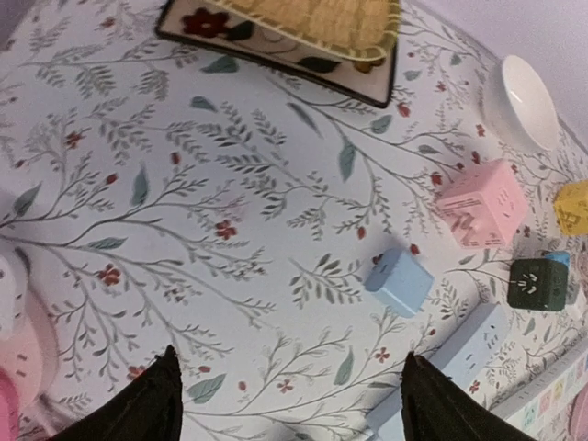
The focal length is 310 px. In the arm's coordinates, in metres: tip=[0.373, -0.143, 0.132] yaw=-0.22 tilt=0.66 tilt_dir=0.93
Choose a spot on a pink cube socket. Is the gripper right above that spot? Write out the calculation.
Pink cube socket: pixel (484, 207)
Where the gripper would land: (238, 313)
Gap right in the picture ≈ 0.188 m
Gap up in the picture ≈ 0.077 m
Picture right, in the arm's axes = (cos(yaw), sin(yaw)) = (cos(-0.22), sin(-0.22)) = (0.976, -0.218)
Picture up, in the arm's axes = (-sin(yaw), cos(yaw)) = (0.218, 0.976)
Move = gap right × picture right + gap up × picture up = 0.188 × (0.976, -0.218) + 0.077 × (0.218, 0.976) = (0.200, 0.034) m
Target = tip + move = (0.373, -0.143) + (0.200, 0.034) = (0.573, -0.109) m
Distance to move = √(0.200² + 0.034²) = 0.203 m
Lined up (within 0.02 m)? 0.203 ≥ 0.02, so no
